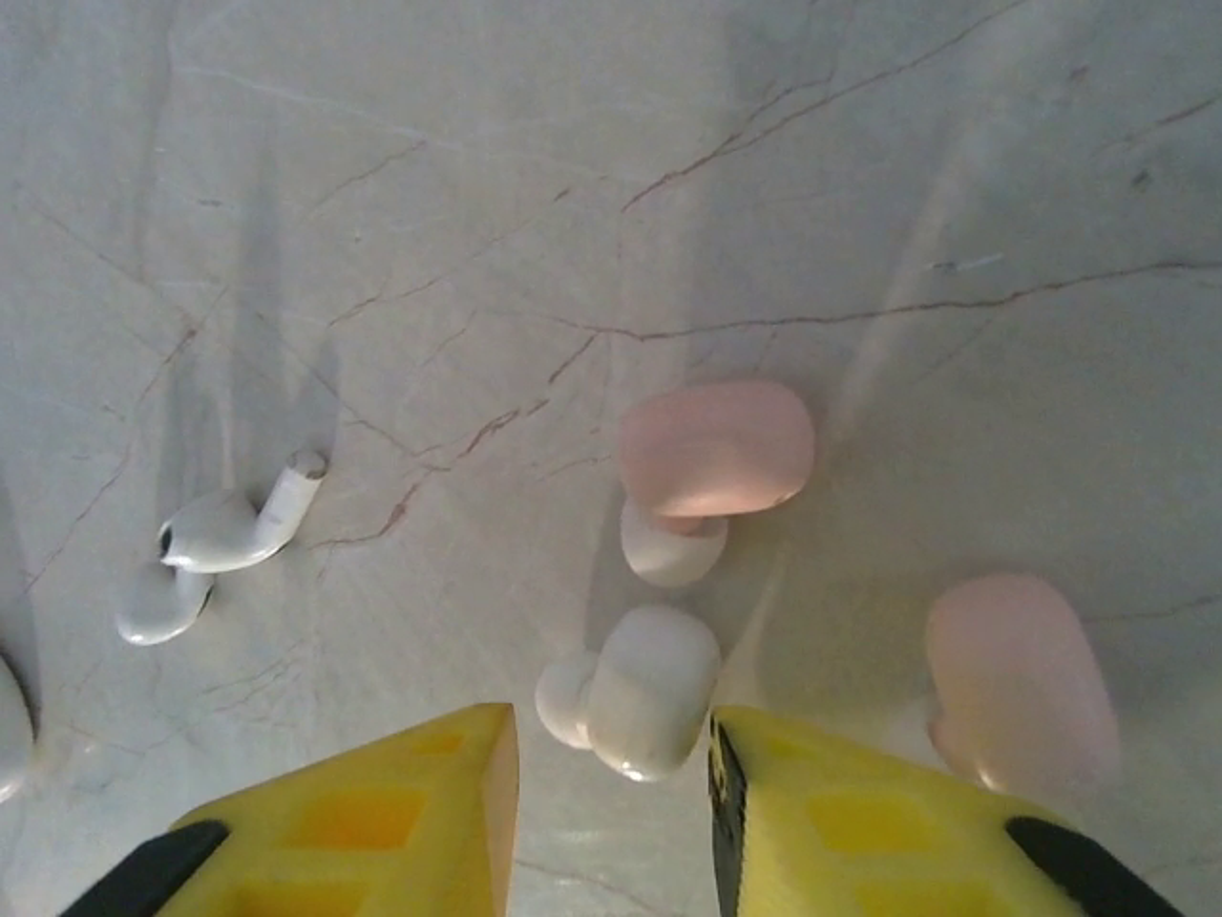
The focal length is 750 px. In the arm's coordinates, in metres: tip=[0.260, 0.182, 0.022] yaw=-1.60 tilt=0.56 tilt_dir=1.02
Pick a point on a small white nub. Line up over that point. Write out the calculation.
Small white nub: at (564, 698)
Spot straight below the gripper: (614, 744)
Gap right in the image: about -0.010 m
Gap up in the image: about 0.002 m
Image right, in the arm's axes = (cos(yaw), sin(yaw)) = (cos(-1.60), sin(-1.60)) = (-0.029, -1.000)
Image up, in the arm's axes = (-sin(yaw), cos(yaw)) = (1.000, -0.029)
Move = gap right * image right + gap up * image up = -0.010 * (-0.029, -1.000) + 0.002 * (1.000, -0.029) = (0.002, 0.010) m
Target = tip + move = (0.260, 0.182) + (0.002, 0.010) = (0.262, 0.192) m
Distance to move = sqrt(0.002^2 + 0.010^2) = 0.010 m
Lined up already (within 0.02 m)? 0.010 < 0.02, so yes
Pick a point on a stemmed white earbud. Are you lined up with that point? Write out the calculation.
Stemmed white earbud: at (231, 537)
Spot straight below the gripper: (614, 744)
Gap right in the image: about -0.073 m
Gap up in the image: about 0.016 m
Image right, in the arm's axes = (cos(yaw), sin(yaw)) = (cos(-1.60), sin(-1.60)) = (-0.029, -1.000)
Image up, in the arm's axes = (-sin(yaw), cos(yaw)) = (1.000, -0.029)
Move = gap right * image right + gap up * image up = -0.073 * (-0.029, -1.000) + 0.016 * (1.000, -0.029) = (0.018, 0.073) m
Target = tip + move = (0.260, 0.182) + (0.018, 0.073) = (0.278, 0.255) m
Distance to move = sqrt(0.018^2 + 0.073^2) = 0.075 m
Lined up (within 0.02 m)? 0.075 >= 0.02, so no
